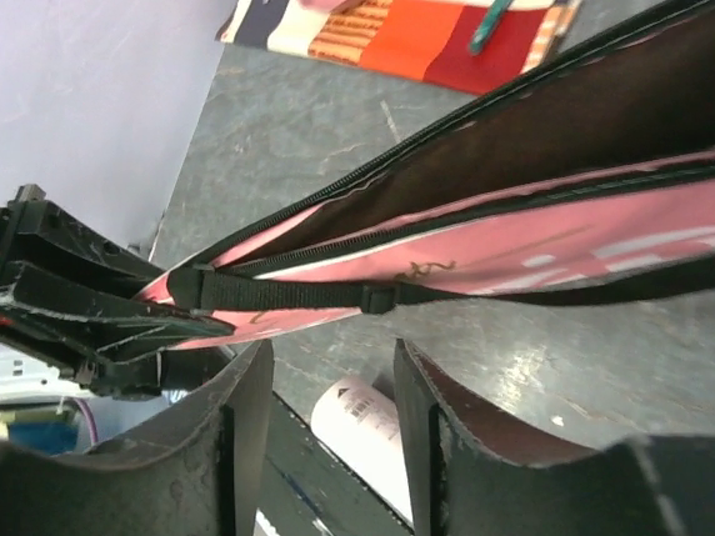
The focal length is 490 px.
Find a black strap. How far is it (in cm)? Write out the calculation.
Pixel: (205, 289)
Edge pixels: (168, 287), (417, 303)
Size in pixels = sqrt((417 - 168)**2 + (303 - 287)**2) = 250 px
Real size ~ 13.3 cm
Depth = focal length * real size / size in pixels = 490 * 13.3 / 250 = 26.1 cm
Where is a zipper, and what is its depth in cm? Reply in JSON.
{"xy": [615, 185], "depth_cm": 18.6}
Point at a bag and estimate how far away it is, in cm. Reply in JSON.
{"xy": [583, 185], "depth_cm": 19.2}
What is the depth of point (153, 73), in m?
0.745
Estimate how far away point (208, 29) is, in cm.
76.6
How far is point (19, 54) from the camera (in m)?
0.633
